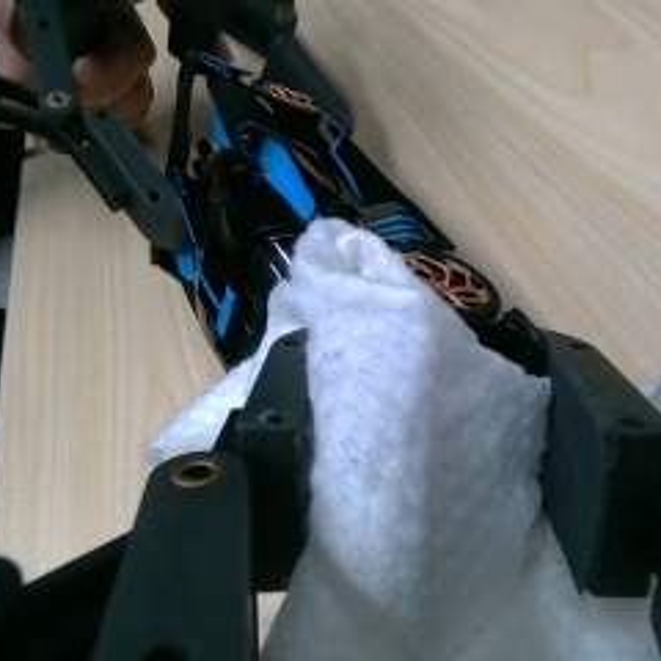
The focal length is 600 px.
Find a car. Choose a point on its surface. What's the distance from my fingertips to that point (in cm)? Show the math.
Where the fingertips would meet: pixel (415, 365), depth ≈ 11.2 cm
Car: pixel (276, 172), depth ≈ 16.3 cm
Ahead = object depth − fingertip depth = 16.3 − 11.2 = 5.1 cm
Right of the fingertips ≈ -3.4 cm
Down from the fingertips ≈ -5.0 cm
Distance = √(ahead² + right² + down²) = √(5.1² + (-3.4)² + (-5.0)²) = 7.9 cm
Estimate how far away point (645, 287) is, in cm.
14.6
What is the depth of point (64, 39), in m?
0.166
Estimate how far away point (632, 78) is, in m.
0.185
